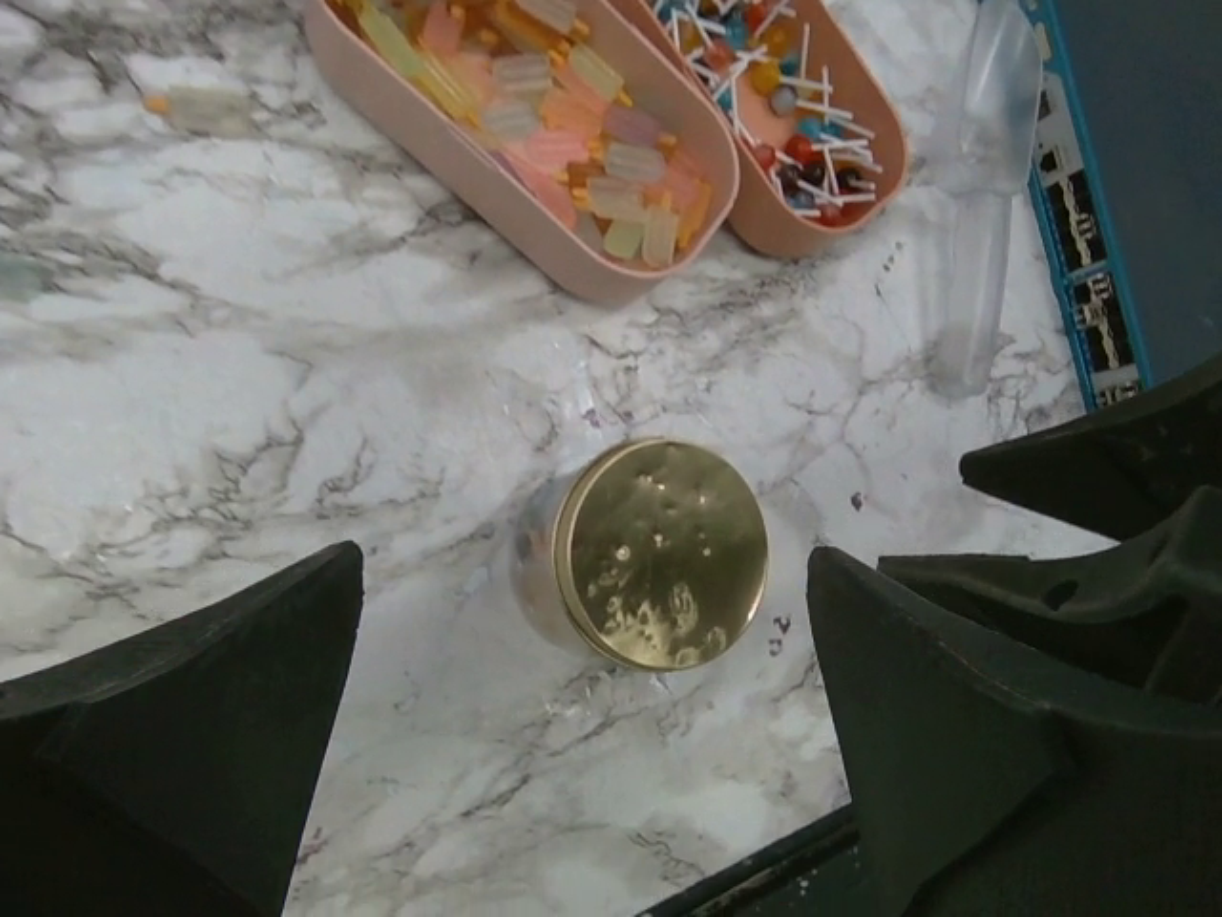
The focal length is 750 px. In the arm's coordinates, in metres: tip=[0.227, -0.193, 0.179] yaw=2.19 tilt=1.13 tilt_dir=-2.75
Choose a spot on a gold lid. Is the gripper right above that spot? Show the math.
Gold lid: pixel (659, 543)
Spot straight below the gripper: (422, 591)
Offset right in the image ≈ 0.069 m
Offset up in the image ≈ 0.016 m
Image right, in the arm's axes = (cos(yaw), sin(yaw)) = (cos(2.19), sin(2.19)) = (-0.580, 0.814)
Image up, in the arm's axes = (-sin(yaw), cos(yaw)) = (-0.814, -0.580)
Move = offset right · image right + offset up · image up = 0.069 · (-0.580, 0.814) + 0.016 · (-0.814, -0.580) = (-0.053, 0.047) m
New position = tip + move = (0.227, -0.193) + (-0.053, 0.047) = (0.174, -0.146) m
Length of the move = √((-0.053)² + 0.047²) = 0.071 m
Lined up (within 0.02 m)? 0.071 ≥ 0.02, so no
